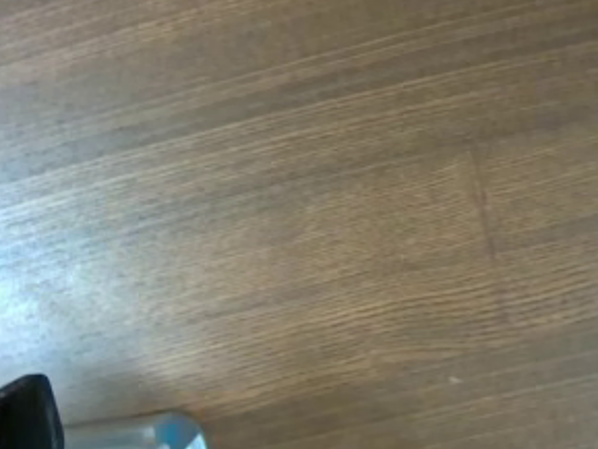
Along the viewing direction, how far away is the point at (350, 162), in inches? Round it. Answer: I'd say 14 in.
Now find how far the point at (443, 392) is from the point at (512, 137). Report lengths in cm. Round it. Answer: It's about 14 cm.
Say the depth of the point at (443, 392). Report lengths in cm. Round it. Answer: 35 cm or so.
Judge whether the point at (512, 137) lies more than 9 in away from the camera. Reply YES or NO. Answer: YES
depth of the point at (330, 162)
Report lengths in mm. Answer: 361 mm from the camera.
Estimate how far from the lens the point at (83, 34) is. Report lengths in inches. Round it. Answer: 15 in.
